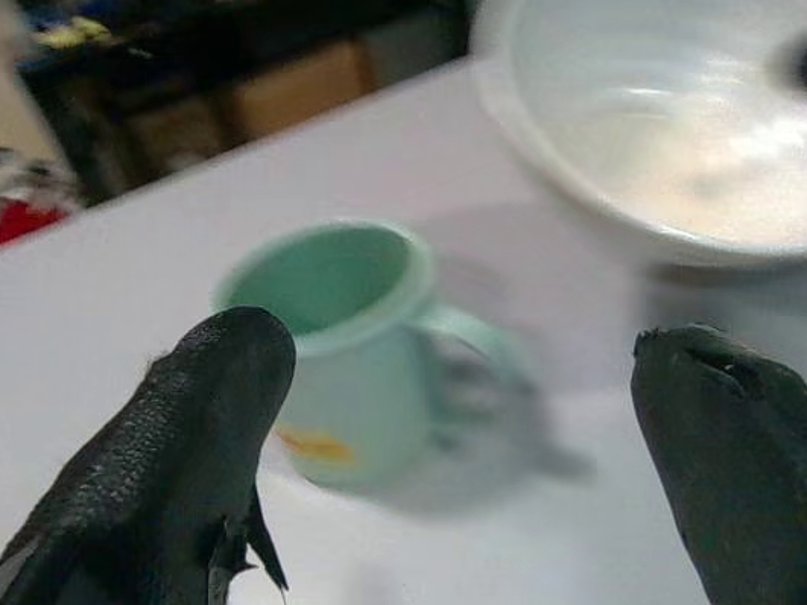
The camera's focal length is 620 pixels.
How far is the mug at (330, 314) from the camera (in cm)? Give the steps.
Real span ≈ 10.9 cm
Opposite edges: (273, 242), (429, 438)
Span in the image = √((429 - 273)² + (438 - 242)²) = 251 px
Distance = focal length × real span / span in the image = 620 × 10.9 / 251 = 26.9 cm
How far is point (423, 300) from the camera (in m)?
0.227
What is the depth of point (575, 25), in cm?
26.9
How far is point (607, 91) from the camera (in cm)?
28.2
